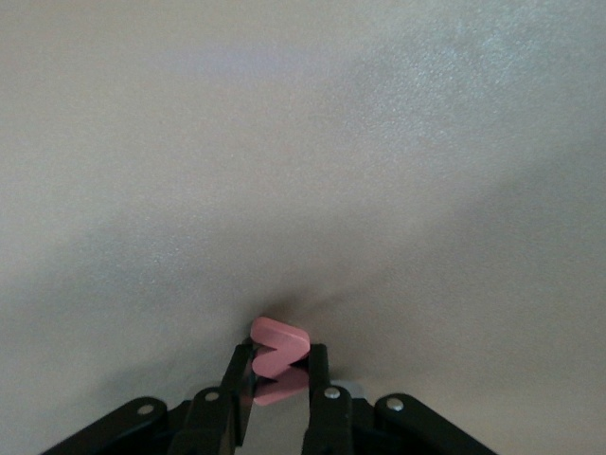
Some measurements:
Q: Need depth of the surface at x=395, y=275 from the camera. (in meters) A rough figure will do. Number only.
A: 0.15
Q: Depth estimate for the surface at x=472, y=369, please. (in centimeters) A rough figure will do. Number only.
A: 15
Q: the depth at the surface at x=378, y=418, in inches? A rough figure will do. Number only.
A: 4
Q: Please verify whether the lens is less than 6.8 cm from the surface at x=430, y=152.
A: no
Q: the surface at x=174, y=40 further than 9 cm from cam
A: yes
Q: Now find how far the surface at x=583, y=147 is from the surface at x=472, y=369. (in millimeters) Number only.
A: 99
